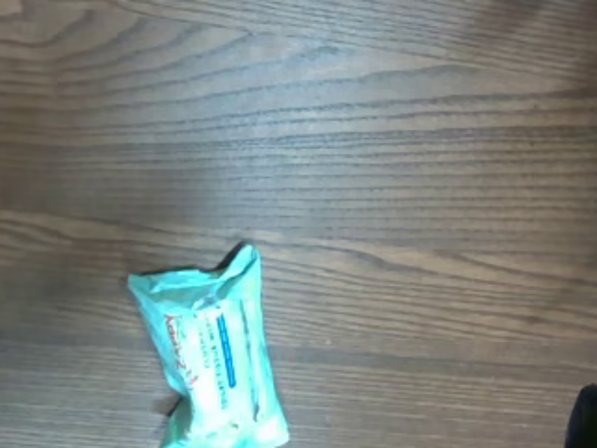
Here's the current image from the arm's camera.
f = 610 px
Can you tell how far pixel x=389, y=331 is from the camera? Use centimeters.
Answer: 40.8 cm.
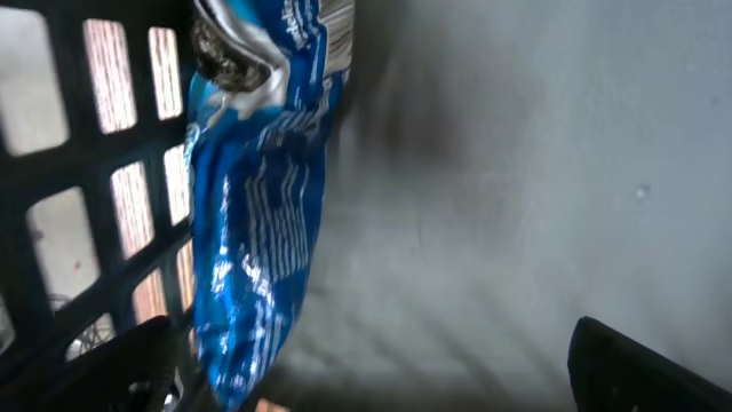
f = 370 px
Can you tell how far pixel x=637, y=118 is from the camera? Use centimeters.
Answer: 17.1 cm.
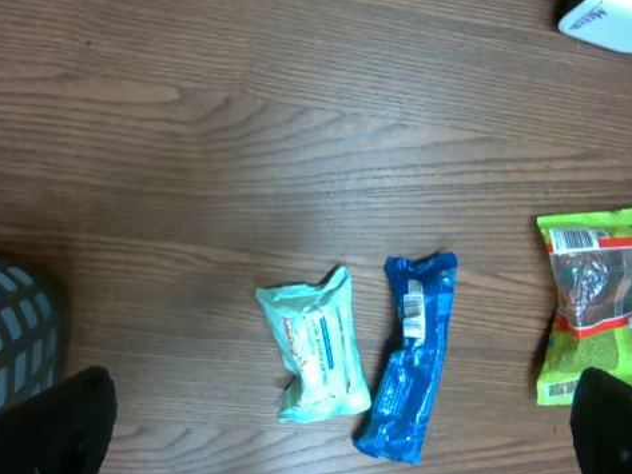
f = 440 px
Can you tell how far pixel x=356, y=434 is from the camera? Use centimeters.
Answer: 39.7 cm.
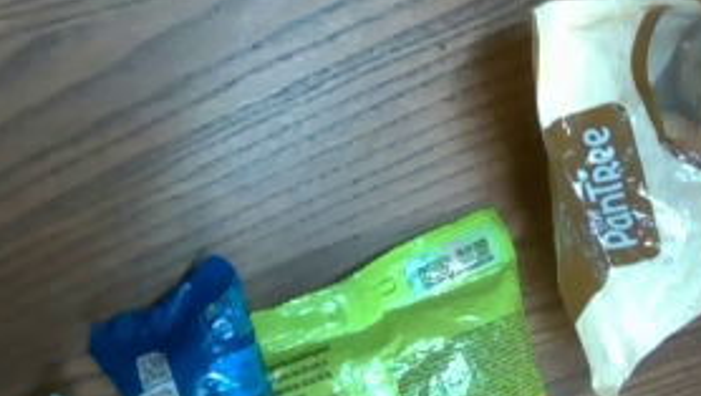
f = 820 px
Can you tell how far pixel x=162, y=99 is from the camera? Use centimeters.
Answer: 31.2 cm.
